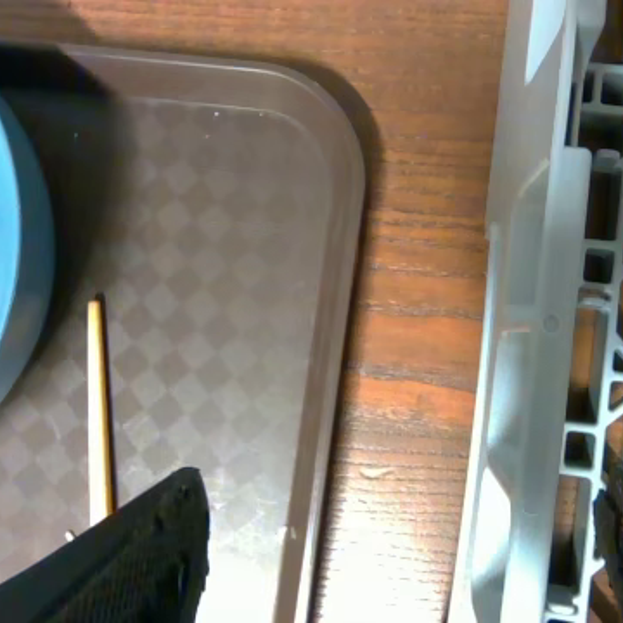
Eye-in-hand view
Operator: Tell me how far into the scene the wooden stick sits, measured from the camera. Answer in centimetres.
Robot: 22.7
Operator: To grab the wooden stick, do I steer left or right?
Robot: left
